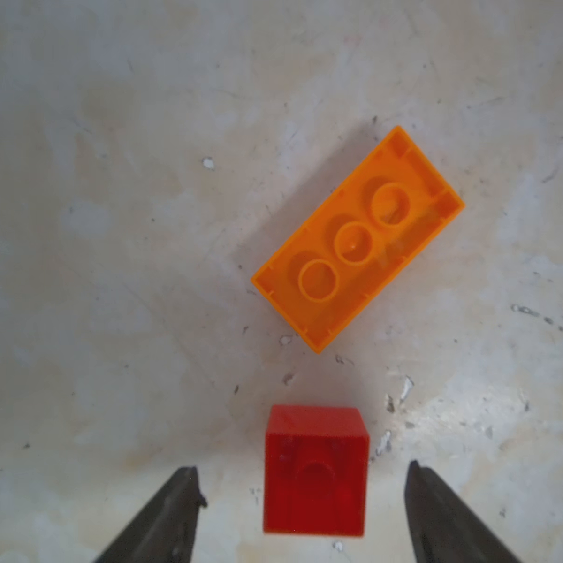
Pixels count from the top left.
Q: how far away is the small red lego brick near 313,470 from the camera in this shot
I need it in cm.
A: 9.7cm.
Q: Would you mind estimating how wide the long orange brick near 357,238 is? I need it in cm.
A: 3.0cm.
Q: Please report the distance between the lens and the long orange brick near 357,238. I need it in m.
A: 0.098m.
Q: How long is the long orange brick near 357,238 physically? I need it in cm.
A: 6.1cm.
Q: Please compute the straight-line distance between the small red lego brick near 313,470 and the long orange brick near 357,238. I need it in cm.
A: 6.8cm.
